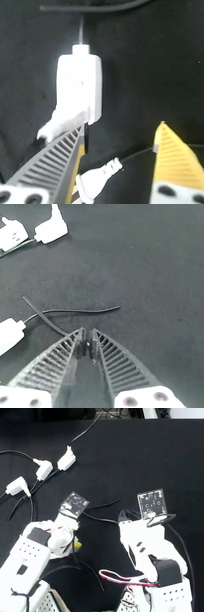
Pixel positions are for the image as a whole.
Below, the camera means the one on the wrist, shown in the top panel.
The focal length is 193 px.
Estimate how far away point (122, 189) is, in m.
0.165
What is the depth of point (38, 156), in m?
0.095
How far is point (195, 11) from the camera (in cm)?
14.7
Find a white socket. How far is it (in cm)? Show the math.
Location: (80, 89)
Opposite edges: (78, 112), (79, 44)
Apparent size = sqrt((79 - 78)^2 + (112 - 44)^2) = 68 px
Physical size: about 4.8 cm
Depth = focal length * physical size / apparent size = 193 * 4.8 / 68 = 13.6 cm
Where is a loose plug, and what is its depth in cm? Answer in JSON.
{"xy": [97, 180], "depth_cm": 15.5}
